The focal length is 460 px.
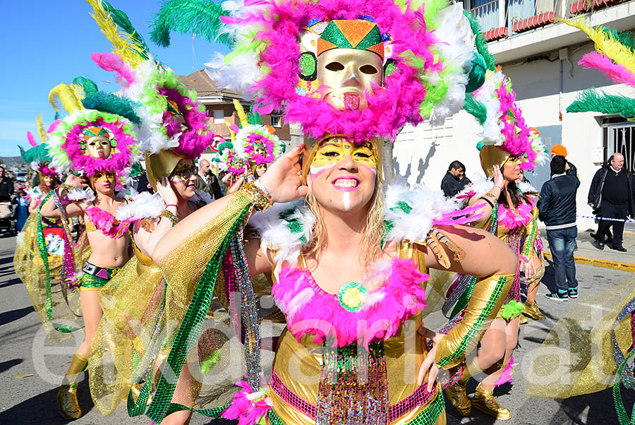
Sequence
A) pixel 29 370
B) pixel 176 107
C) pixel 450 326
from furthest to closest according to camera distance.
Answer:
pixel 29 370 > pixel 176 107 > pixel 450 326

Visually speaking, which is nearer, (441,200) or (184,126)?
(441,200)

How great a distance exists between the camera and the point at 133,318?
3.09 metres

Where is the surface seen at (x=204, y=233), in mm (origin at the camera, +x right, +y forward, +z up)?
(-408, 1672, -75)

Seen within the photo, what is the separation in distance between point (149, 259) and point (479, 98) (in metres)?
2.72

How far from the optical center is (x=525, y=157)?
3.81m

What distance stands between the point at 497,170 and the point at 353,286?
2.48m

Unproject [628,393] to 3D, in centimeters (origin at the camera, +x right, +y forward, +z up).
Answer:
(236, 350, -138)

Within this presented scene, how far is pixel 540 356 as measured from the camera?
3.01 metres

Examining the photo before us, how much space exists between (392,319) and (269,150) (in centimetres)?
688

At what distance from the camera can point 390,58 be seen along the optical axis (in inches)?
72.8

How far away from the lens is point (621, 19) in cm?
938

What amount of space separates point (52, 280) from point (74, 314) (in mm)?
3030

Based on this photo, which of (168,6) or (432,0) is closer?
(432,0)

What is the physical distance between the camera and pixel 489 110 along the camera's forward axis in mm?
3543

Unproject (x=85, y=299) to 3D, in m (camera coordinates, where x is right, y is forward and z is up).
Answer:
(-1.83, 3.65, -0.69)

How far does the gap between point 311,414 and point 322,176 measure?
92 centimetres

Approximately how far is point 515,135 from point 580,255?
6168 millimetres

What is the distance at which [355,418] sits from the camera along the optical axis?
5.86 feet

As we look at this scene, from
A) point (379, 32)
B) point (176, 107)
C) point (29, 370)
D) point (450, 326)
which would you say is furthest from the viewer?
point (29, 370)

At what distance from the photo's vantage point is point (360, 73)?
5.82ft

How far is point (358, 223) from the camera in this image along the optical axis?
1915mm

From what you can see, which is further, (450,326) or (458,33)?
(450,326)
